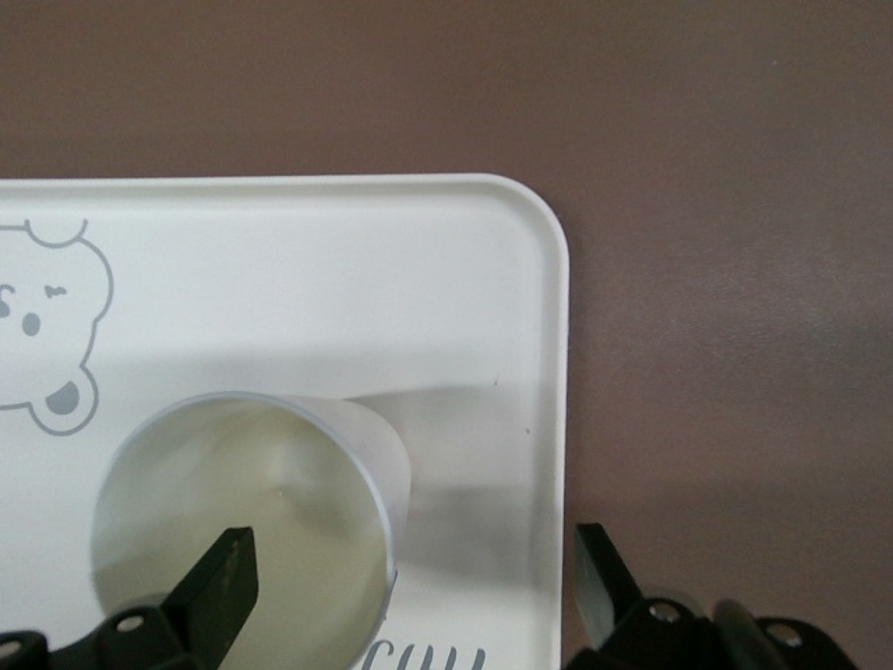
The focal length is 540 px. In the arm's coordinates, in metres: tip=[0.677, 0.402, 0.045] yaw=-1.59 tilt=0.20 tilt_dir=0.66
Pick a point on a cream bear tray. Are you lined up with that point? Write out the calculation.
Cream bear tray: at (408, 296)
Spot straight below the gripper: (414, 533)
Error right in the image ≈ -0.009 m
Error up in the image ≈ 0.077 m
Image right, in the arm's axes = (cos(yaw), sin(yaw)) = (cos(-1.59), sin(-1.59)) = (-0.019, -1.000)
Image up, in the arm's axes = (-sin(yaw), cos(yaw)) = (1.000, -0.019)
Move = error right × image right + error up × image up = -0.009 × (-0.019, -1.000) + 0.077 × (1.000, -0.019) = (0.077, 0.008) m
Target = tip + move = (0.677, 0.402) + (0.077, 0.008) = (0.754, 0.410) m
Distance to move = √(0.077² + 0.008²) = 0.077 m
Lined up (within 0.02 m)? 0.077 ≥ 0.02, so no
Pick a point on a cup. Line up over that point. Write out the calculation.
Cup: at (309, 471)
Spot straight below the gripper: (414, 533)
Error right in the image ≈ -0.049 m
Error up in the image ≈ 0.010 m
Image right, in the arm's axes = (cos(yaw), sin(yaw)) = (cos(-1.59), sin(-1.59)) = (-0.019, -1.000)
Image up, in the arm's axes = (-sin(yaw), cos(yaw)) = (1.000, -0.019)
Move = error right × image right + error up × image up = -0.049 × (-0.019, -1.000) + 0.010 × (1.000, -0.019) = (0.011, 0.049) m
Target = tip + move = (0.677, 0.402) + (0.011, 0.049) = (0.688, 0.451) m
Distance to move = √(0.011² + 0.049²) = 0.050 m
Already lined up (within 0.02 m)? 0.050 ≥ 0.02, so no
